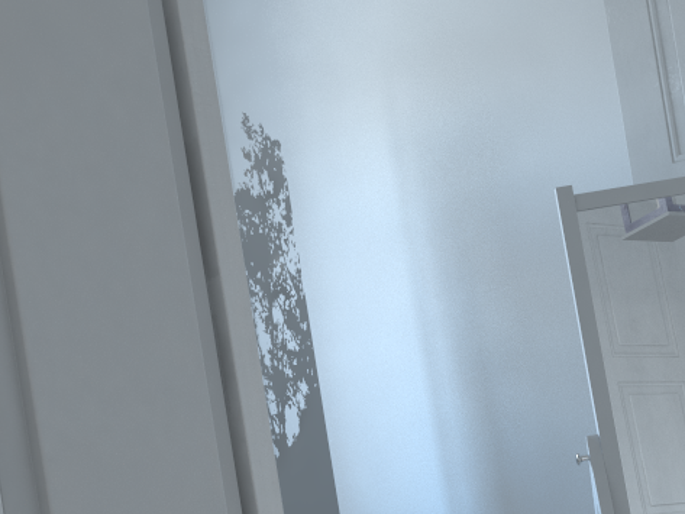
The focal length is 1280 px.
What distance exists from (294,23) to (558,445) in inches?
71.3

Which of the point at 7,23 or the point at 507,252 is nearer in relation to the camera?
the point at 7,23

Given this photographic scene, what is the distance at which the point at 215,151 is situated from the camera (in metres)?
1.31

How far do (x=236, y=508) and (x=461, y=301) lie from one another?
3.14 metres

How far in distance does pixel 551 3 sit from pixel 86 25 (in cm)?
314

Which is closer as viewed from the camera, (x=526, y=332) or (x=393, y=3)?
(x=526, y=332)

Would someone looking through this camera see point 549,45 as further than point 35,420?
Yes

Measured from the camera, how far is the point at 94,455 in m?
1.10

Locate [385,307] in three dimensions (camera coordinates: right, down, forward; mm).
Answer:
(153, 179, 4525)

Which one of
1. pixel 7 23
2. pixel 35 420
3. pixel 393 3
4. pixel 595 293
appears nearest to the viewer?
pixel 35 420

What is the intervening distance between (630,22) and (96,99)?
2.86m

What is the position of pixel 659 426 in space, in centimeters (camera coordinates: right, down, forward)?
(74, 40, 298)

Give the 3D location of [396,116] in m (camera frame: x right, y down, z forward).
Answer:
(0.18, -0.48, 4.51)

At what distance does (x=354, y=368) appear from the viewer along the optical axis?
4603 mm

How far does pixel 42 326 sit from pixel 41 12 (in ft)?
0.93

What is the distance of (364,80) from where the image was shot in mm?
4584

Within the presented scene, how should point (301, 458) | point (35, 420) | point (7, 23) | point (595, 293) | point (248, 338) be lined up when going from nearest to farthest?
point (35, 420), point (7, 23), point (248, 338), point (595, 293), point (301, 458)

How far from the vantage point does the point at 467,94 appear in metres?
4.34

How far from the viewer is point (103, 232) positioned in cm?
116

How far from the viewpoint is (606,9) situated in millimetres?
3833

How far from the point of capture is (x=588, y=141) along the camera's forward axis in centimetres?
407

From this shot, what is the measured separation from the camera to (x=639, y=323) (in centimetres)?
303

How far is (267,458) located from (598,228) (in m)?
1.96
